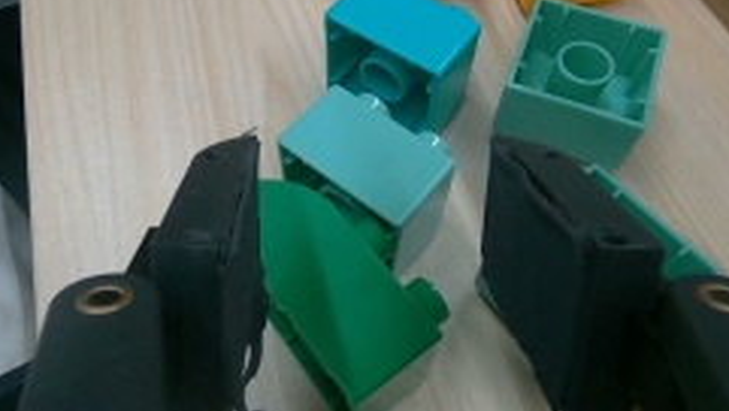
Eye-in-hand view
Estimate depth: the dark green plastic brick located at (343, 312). Depth: 115 mm.
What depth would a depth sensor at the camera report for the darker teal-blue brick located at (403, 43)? The depth is 146 mm.
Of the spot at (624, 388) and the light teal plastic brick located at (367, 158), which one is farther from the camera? The light teal plastic brick located at (367, 158) is further.
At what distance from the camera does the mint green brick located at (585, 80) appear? 164 mm or so.
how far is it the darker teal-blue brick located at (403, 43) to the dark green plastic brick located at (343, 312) It's about 64 mm.
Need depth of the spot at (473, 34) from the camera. It's 148 mm away.
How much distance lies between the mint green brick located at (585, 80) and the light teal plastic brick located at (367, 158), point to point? About 66 mm, straight-line.
